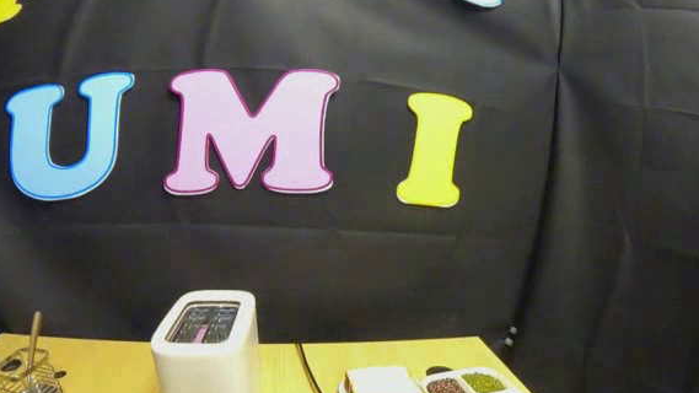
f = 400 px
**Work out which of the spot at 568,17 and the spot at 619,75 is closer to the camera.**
spot at 619,75

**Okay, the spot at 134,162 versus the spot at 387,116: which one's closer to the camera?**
spot at 134,162

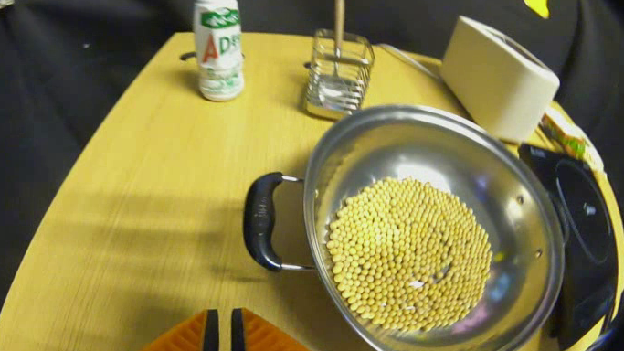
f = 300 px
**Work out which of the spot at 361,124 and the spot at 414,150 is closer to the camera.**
spot at 361,124

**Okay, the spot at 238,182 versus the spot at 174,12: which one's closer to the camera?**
spot at 238,182

